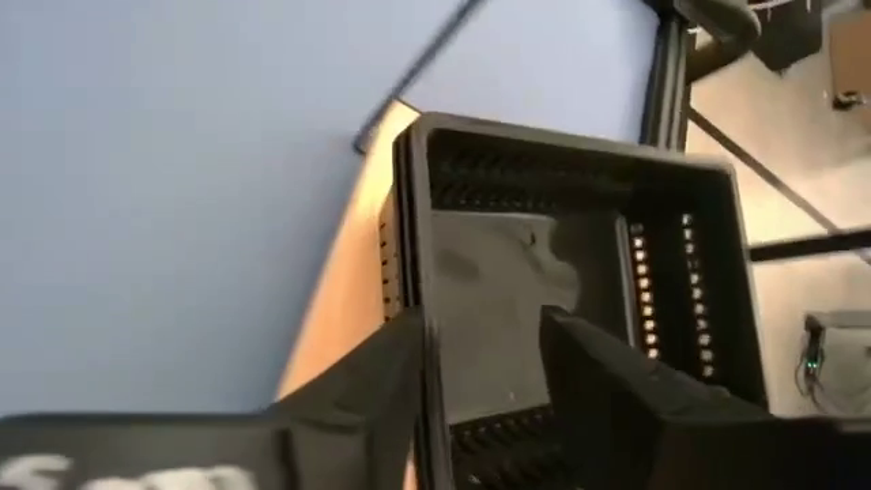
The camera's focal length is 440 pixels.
### Along the tool's pointing axis, how far past the tip is the black perforated plastic basket at (572, 272)? Measure in millimeters.
Roughly 100 mm.

### Please say if the black perforated plastic basket at (572, 272) is on the left or right of the tool.
Looks like right.

